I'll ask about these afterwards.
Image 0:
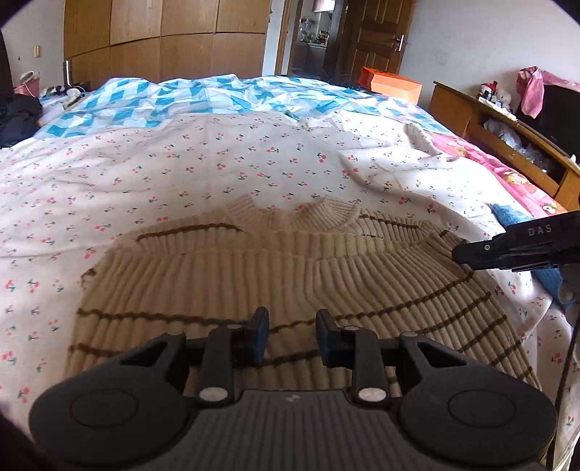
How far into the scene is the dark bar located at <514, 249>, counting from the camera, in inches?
6.3 inches
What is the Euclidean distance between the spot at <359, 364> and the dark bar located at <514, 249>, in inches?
7.1 inches
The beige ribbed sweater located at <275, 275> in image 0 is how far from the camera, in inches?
8.0 inches
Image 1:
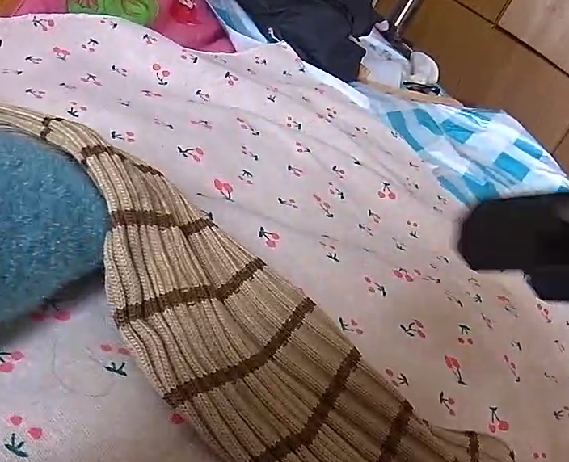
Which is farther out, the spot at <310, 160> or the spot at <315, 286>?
the spot at <310, 160>
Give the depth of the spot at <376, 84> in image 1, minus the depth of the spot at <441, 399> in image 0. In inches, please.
31.7 inches
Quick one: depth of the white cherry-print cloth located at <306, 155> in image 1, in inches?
16.7 inches
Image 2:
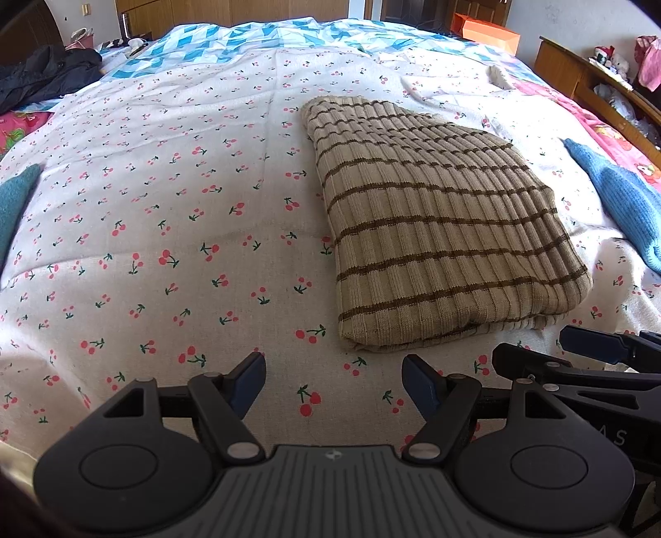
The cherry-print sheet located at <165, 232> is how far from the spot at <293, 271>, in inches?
4.5 inches
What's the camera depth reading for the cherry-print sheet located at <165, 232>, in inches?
8.7 inches
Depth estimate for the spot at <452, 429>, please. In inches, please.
2.6 inches
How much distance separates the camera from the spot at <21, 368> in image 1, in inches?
6.6 inches
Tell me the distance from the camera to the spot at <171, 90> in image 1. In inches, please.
16.6 inches
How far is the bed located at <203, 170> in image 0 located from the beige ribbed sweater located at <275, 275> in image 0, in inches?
9.1 inches
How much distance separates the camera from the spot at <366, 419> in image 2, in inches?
6.3 inches
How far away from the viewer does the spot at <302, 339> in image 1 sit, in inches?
8.3 inches
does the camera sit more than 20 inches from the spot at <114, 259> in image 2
no
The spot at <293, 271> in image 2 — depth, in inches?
8.3 inches
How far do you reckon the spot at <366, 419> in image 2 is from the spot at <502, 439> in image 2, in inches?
4.4 inches
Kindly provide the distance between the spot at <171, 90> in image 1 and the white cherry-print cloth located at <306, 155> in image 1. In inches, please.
4.2 inches
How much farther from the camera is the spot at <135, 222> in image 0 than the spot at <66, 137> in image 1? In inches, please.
1.9 inches
